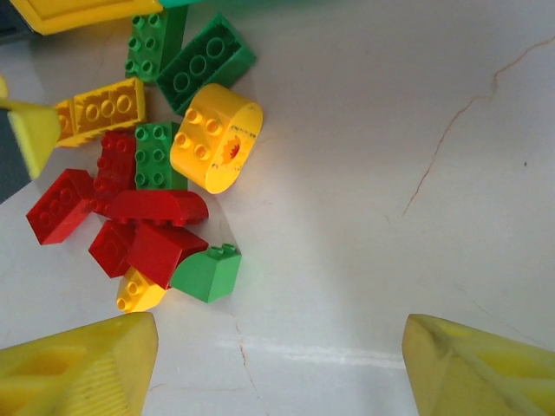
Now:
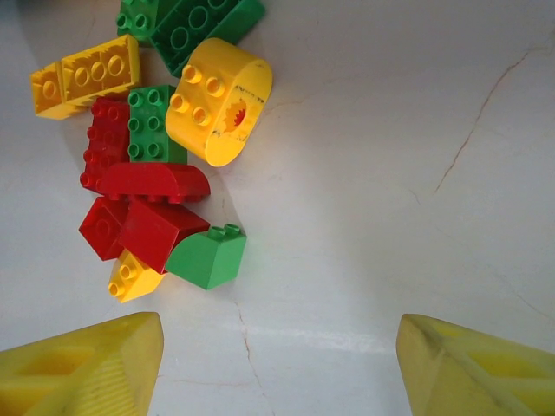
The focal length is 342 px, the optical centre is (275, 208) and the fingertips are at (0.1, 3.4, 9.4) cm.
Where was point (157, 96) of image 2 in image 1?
[161, 131]
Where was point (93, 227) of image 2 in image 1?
[101, 248]
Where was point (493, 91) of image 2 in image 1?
[448, 130]
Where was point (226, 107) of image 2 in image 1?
[223, 144]
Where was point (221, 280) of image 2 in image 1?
[220, 294]
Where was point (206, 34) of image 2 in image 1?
[205, 79]
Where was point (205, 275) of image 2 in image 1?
[206, 289]
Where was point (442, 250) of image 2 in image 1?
[411, 266]
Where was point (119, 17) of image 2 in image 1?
[127, 62]
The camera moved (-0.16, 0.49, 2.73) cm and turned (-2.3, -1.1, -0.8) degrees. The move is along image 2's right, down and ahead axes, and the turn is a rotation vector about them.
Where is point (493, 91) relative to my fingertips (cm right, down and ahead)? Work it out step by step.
Match in image 1: (448, 130)
Lens distortion: small
With the camera's turn undone = (448, 130) rotated by (2.3, 1.1, 0.8) degrees = (459, 117)
Shift in x = 459 - 493 = -34 px
Pixels from centre = 459 - 275 = 184 px
Depth = (focal length · move right - pixels from centre · move ahead) / shift = (342 · (-0.16) - 184 · 2.73) / (-34) = (-54.72 - 502.32) / (-34) = -557.04 / (-34) = 16.4 cm
Right of the camera ≈ 10.6 cm
Down from the camera ≈ -5.7 cm
From the fingertips = (right, down, depth) - fingertips = (10.6, -5.7, 16.4) - (0.1, 3.4, 9.4) = (10.5, -9.1, 7.0) cm
Would closing now pinch that exact spot? no
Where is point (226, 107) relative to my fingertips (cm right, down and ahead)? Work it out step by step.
Match in image 1: (223, 144)
Lens distortion: small
With the camera's turn undone = (223, 144) rotated by (2.3, 1.1, 0.8) degrees = (230, 129)
Shift in y = 129 - 107 = 22 px
Pixels from centre = 129 - 208 = -79 px
Depth = (focal length · move down - pixels from centre · move ahead) / shift = (342 · 0.49 - (-79) · 2.73) / 22 = (167.58 - (-215.67)) / 22 = 383.25 / 22 = 17.4 cm
Right of the camera = (x - centre x) · depth / focal length = (226 - 275) · 17.4 / 342 = -2.5 cm
Down from the camera = (y - centre y) · depth / focal length = (107 - 208) · 17.4 / 342 = -5.1 cm
From the fingertips = (right, down, depth) - fingertips = (-2.5, -5.1, 17.4) - (0.1, 3.4, 9.4) = (-2.6, -8.5, 8.0) cm
Would closing now pinch that exact spot? no
